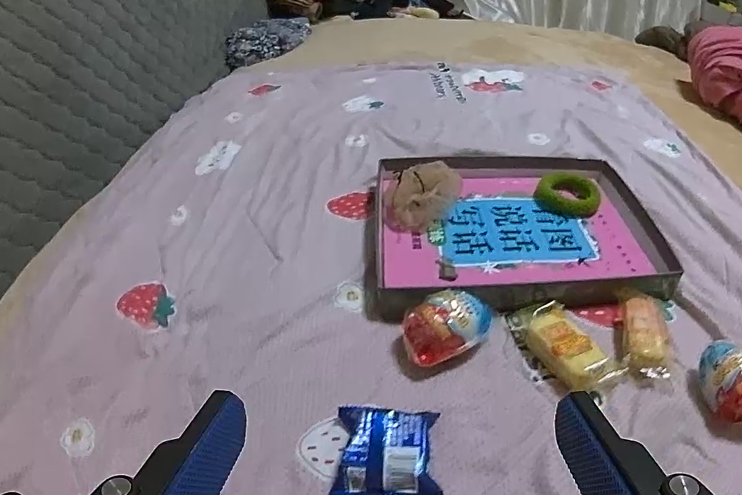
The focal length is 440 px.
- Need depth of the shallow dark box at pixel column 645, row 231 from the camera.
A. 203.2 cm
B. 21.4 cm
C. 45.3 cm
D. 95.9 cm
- C.
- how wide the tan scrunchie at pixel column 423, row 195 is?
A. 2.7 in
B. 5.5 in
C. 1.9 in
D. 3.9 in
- A.
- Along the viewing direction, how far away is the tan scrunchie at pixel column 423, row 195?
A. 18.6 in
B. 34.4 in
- A.
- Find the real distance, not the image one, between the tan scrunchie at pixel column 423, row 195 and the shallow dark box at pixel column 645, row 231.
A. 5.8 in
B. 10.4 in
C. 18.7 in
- B.
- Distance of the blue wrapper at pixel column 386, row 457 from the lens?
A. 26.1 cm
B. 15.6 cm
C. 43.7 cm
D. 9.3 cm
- A.
